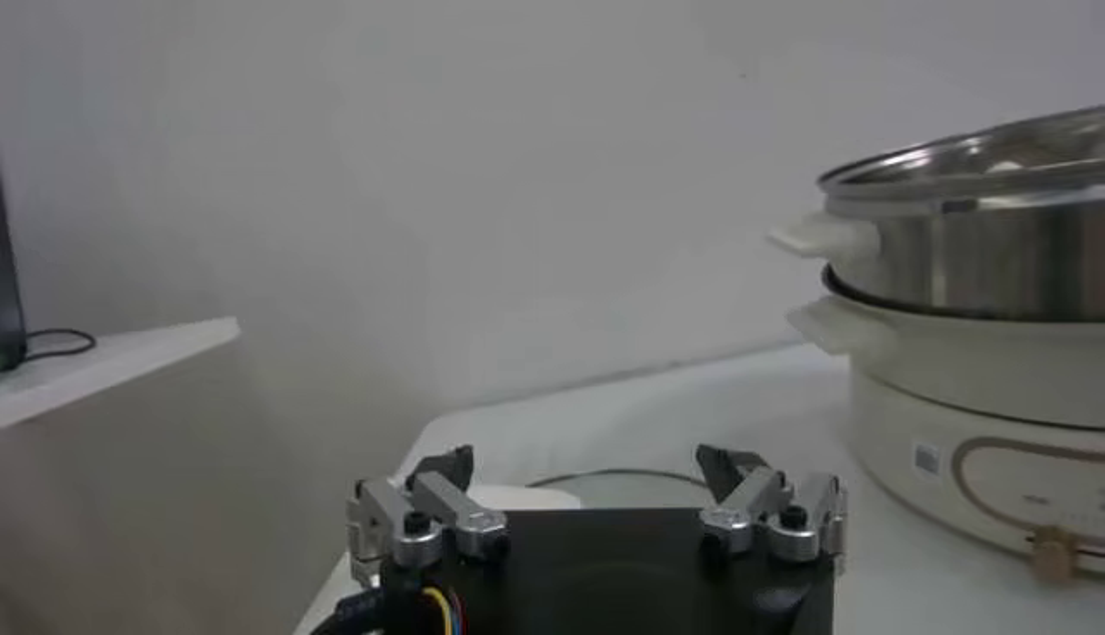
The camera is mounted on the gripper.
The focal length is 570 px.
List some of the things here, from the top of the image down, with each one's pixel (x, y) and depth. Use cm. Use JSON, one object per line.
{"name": "stainless steel steamer pot", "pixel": [1007, 223], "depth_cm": 26.0}
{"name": "white electric cooker", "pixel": [964, 282], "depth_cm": 28.5}
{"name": "black monitor", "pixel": [12, 326], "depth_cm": 54.7}
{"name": "white shelf", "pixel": [42, 385], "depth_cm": 39.0}

